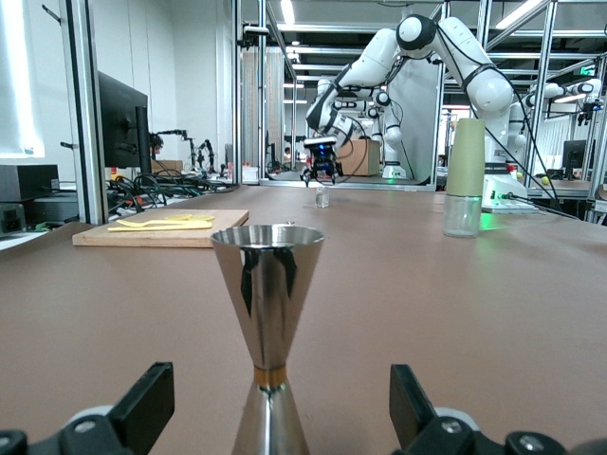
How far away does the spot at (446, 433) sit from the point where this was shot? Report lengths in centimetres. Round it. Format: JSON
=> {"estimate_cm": 10}
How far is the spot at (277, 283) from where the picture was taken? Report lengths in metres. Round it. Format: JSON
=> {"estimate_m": 0.14}
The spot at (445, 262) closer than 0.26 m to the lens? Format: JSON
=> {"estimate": false}
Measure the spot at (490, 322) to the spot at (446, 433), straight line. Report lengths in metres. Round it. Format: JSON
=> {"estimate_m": 0.28}
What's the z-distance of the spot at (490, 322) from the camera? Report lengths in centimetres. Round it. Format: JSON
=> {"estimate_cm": 34}
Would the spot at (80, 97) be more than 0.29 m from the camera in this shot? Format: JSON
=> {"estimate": true}
